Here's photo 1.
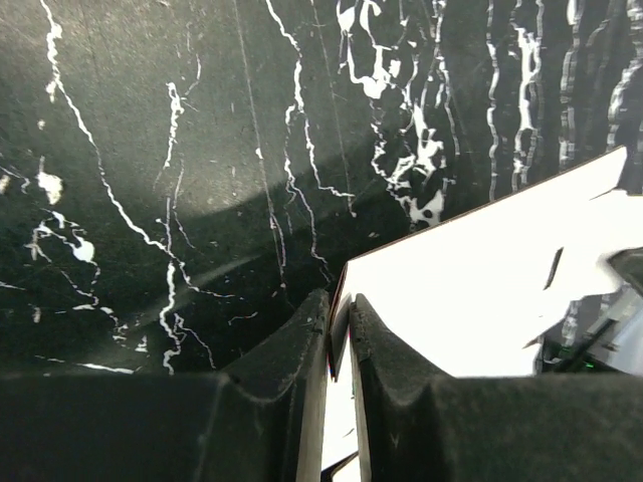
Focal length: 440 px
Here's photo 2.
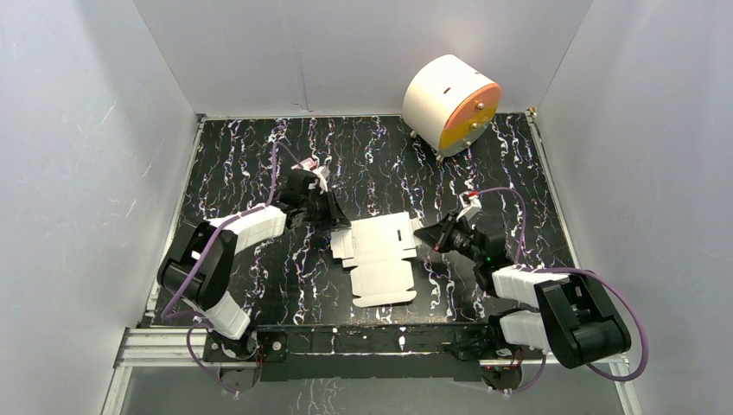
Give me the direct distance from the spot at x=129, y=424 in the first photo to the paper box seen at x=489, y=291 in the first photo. About 19.4 cm.
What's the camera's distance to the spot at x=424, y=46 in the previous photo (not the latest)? About 20.5 cm.
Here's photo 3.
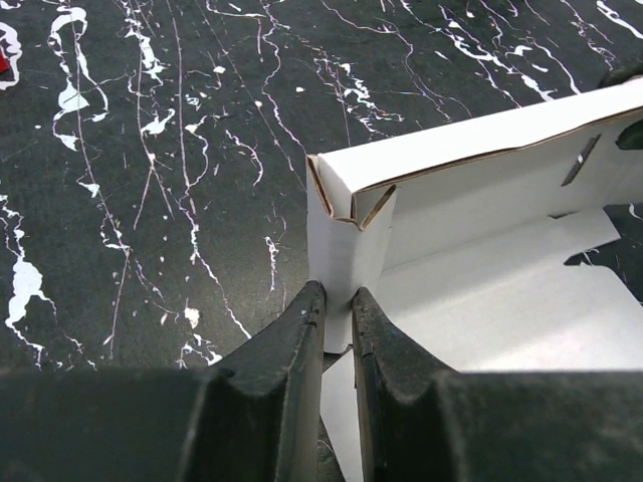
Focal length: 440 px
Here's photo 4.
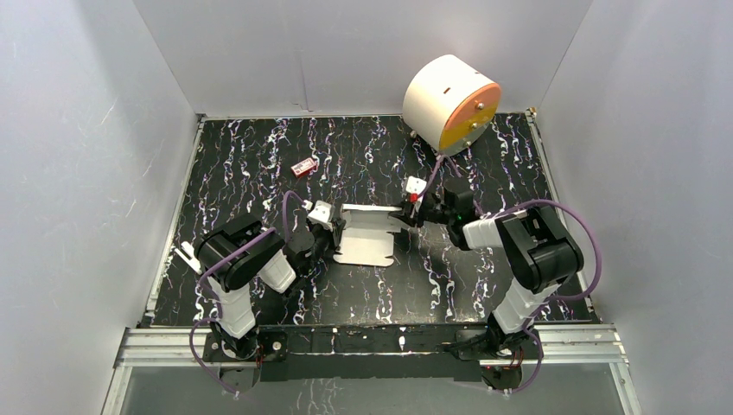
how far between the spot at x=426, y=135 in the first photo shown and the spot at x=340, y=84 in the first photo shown About 6.3 cm.
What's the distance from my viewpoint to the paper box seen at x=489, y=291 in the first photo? About 20.1 cm.
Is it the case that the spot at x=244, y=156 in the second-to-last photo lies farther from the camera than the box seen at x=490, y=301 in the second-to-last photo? Yes.
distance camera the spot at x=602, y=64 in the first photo About 32.5 cm.
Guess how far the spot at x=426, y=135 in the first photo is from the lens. About 22.4 cm.
